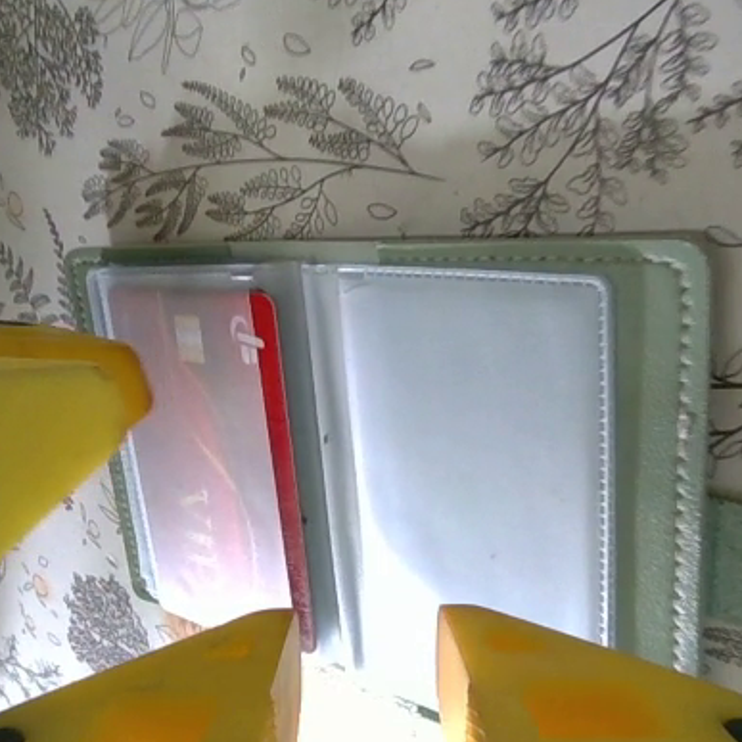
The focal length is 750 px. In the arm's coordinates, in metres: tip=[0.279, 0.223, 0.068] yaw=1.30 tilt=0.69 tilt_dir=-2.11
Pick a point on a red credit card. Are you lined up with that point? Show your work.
Red credit card: pixel (211, 445)
Going straight down, the gripper lands at: (540, 502)
Offset right in the picture ≈ -0.078 m
Offset up in the picture ≈ -0.005 m, ignoring height (the point only appears above the landing spot because of the viewpoint)
Picture right, in the arm's axes = (cos(yaw), sin(yaw)) = (cos(1.30), sin(1.30)) = (0.267, 0.964)
Picture up, in the arm's axes = (-sin(yaw), cos(yaw)) = (-0.964, 0.267)
Move = offset right * picture right + offset up * picture up = -0.078 * (0.267, 0.964) + (-0.005) * (-0.964, 0.267) = (-0.016, -0.077) m
New position = tip + move = (0.279, 0.223) + (-0.016, -0.077) = (0.263, 0.146) m
Length of the move = sqrt((-0.016)^2 + (-0.077)^2) = 0.079 m
Lined up (within 0.02 m)? 0.079 >= 0.02, so no
